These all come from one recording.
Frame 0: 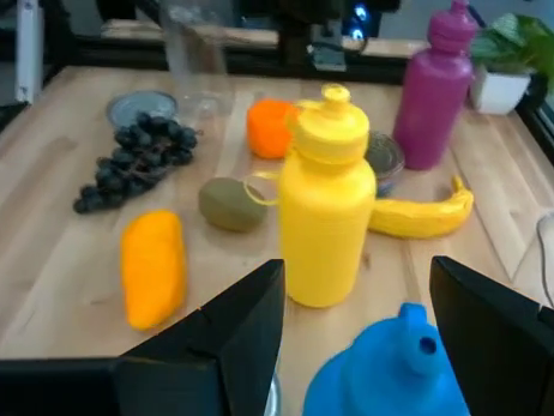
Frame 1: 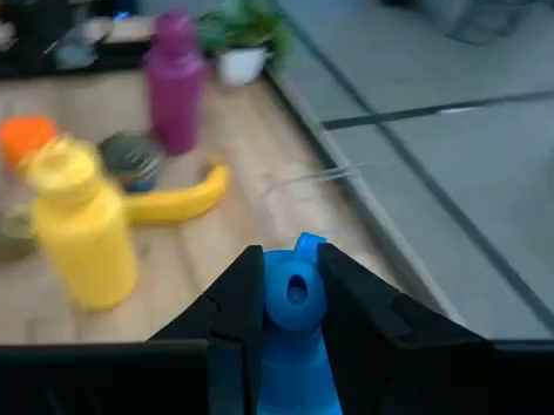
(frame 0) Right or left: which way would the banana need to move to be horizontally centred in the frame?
left
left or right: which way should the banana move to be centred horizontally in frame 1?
right
